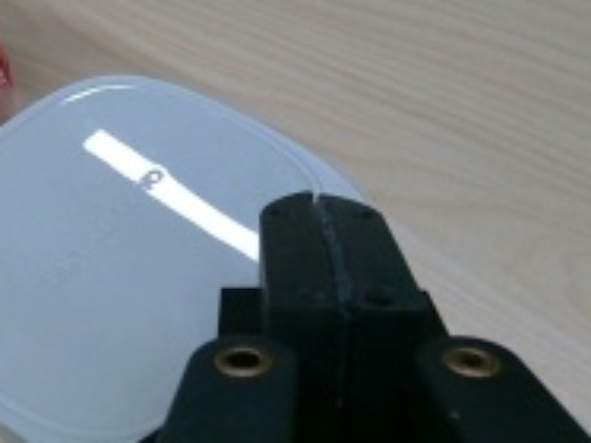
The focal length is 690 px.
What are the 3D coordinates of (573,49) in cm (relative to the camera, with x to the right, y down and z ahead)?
(12.9, -8.0, 32.5)

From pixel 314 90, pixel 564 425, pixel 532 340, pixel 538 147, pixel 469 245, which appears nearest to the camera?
pixel 564 425

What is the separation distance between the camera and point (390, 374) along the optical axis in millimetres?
81

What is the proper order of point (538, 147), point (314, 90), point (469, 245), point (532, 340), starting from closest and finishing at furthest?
point (532, 340) → point (469, 245) → point (538, 147) → point (314, 90)

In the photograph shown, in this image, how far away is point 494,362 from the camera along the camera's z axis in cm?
7.5

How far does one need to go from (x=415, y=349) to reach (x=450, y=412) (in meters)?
0.014

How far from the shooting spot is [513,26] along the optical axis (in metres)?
0.337

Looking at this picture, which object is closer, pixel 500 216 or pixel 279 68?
pixel 500 216

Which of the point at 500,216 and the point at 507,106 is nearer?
the point at 500,216

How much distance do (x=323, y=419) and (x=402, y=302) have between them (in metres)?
0.017

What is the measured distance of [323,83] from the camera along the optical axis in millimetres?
316

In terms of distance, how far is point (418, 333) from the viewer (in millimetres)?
81

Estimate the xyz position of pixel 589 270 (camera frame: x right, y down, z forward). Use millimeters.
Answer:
(104, 17, 251)

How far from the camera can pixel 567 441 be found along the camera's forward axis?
0.205 feet

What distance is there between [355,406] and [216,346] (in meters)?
0.019

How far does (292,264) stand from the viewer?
91 millimetres

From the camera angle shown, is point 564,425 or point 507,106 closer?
point 564,425

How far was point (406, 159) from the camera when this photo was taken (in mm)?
286

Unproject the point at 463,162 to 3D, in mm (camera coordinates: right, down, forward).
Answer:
(68, -24, 283)

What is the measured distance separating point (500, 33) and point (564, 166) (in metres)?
0.086

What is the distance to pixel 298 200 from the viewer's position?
121 mm

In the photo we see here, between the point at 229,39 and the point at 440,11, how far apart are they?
0.350ft
